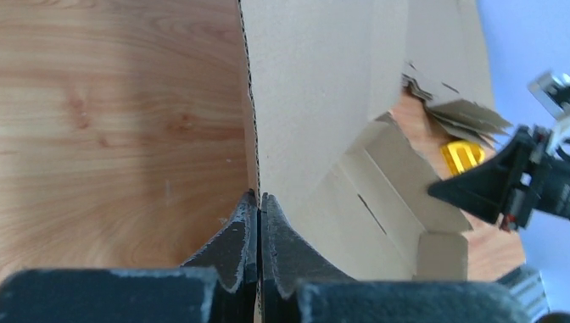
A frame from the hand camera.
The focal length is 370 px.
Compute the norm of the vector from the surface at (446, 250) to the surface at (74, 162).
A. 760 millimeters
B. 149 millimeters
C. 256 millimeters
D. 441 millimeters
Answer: D.
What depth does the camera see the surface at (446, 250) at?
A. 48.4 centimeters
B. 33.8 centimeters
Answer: A.
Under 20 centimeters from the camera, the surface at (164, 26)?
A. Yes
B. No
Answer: B.
